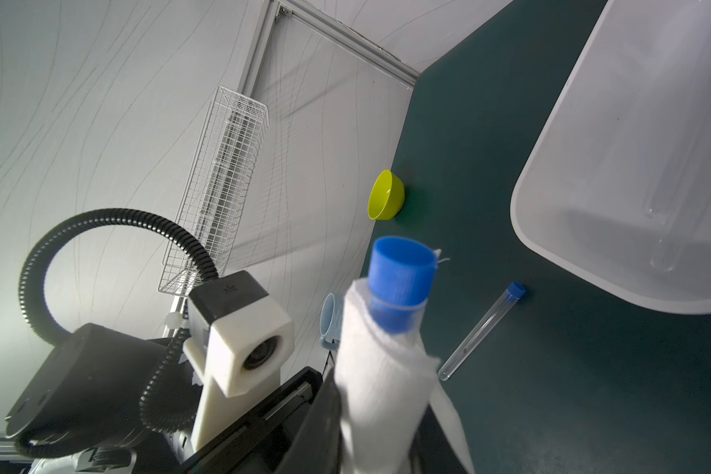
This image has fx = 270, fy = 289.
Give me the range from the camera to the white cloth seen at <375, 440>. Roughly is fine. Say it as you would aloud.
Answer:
seven centimetres
